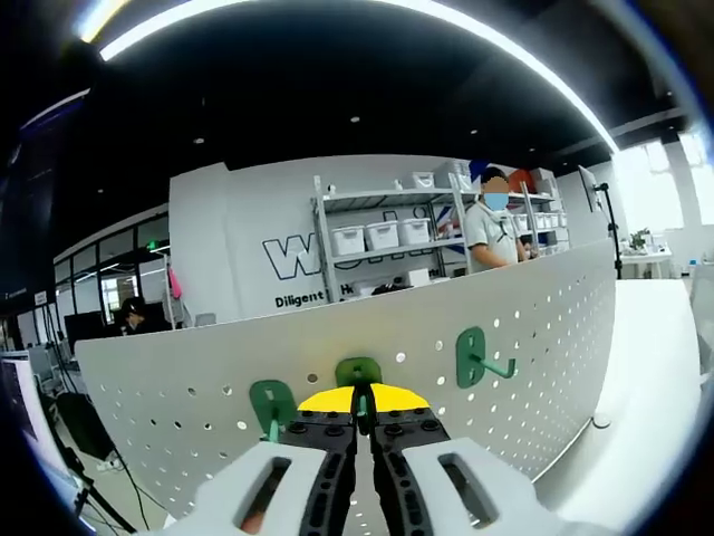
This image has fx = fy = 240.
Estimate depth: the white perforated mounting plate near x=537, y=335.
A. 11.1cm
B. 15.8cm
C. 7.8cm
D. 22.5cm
B
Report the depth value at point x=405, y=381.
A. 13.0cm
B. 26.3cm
A
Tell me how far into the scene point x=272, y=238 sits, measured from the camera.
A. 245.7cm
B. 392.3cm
A
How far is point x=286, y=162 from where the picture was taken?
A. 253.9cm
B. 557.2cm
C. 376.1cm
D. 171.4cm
A
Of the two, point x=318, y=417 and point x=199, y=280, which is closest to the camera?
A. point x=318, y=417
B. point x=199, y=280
A
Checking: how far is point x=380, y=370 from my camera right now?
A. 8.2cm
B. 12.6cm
B
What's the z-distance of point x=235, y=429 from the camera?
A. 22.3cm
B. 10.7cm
B
